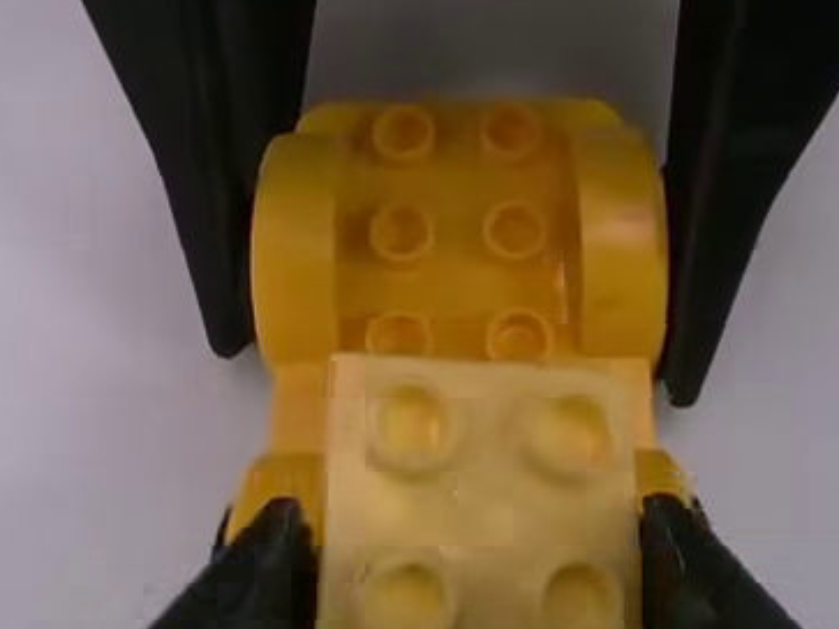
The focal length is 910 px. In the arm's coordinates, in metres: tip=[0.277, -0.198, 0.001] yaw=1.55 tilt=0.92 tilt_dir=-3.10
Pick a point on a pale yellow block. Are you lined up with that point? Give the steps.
Pale yellow block: pixel (486, 551)
Spot straight below the gripper: (463, 549)
Error right in the picture: about 0.003 m
Error up in the picture: about -0.001 m
Picture right, in the arm's axes = (cos(yaw), sin(yaw)) = (cos(1.55), sin(1.55)) = (0.021, 1.000)
Picture up, in the arm's axes = (-sin(yaw), cos(yaw)) = (-1.000, 0.021)
Move = error right * picture right + error up * picture up = 0.003 * (0.021, 1.000) + (-0.001) * (-1.000, 0.021) = (0.001, 0.003) m
New position = tip + move = (0.277, -0.198) + (0.001, 0.003) = (0.278, -0.195) m
Distance to move = sqrt(0.001^2 + 0.003^2) = 0.003 m
Lined up (within 0.02 m)? 0.003 < 0.02, so yes
